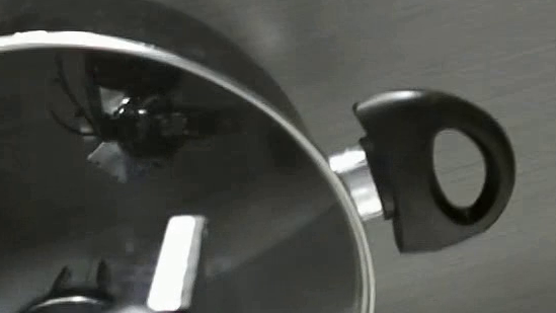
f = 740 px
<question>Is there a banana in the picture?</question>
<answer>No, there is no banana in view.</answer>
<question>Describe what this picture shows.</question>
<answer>A close view of part of a round, dark, shiny piece of cookware with a silver rim and a black looped handle on the right, with reflections on its dark surface.</answer>
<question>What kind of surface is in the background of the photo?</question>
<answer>It is a plain, smooth-looking grey surface.</answer>
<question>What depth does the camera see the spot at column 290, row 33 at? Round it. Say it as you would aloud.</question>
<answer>fifteen inches</answer>
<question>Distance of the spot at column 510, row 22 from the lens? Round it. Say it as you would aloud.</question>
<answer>sixteen inches</answer>
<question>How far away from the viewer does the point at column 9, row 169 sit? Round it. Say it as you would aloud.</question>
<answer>fifteen inches</answer>
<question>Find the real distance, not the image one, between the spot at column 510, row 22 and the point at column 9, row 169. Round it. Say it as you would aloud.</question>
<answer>eleven inches</answer>
